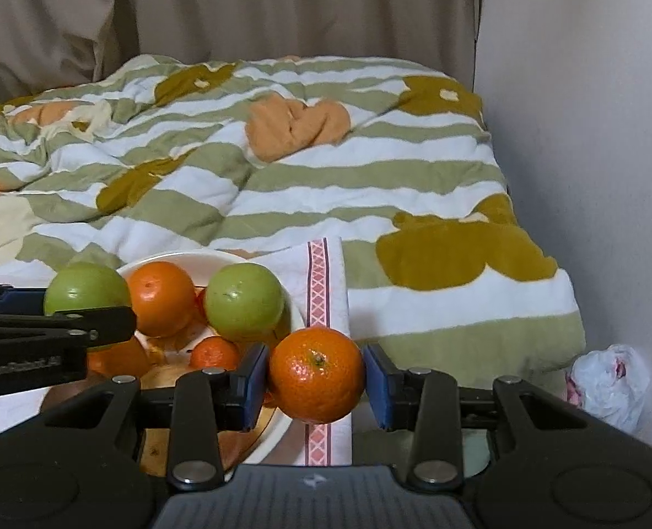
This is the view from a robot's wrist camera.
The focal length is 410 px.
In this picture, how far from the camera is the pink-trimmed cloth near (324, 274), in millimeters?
~353 millimeters
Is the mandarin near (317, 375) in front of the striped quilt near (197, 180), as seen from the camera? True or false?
true
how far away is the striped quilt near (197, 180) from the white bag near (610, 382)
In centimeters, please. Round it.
~77 centimeters
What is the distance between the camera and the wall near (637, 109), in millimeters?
~468 millimeters
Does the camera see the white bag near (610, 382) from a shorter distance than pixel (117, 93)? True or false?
true
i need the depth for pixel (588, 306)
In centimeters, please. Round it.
~68 centimeters
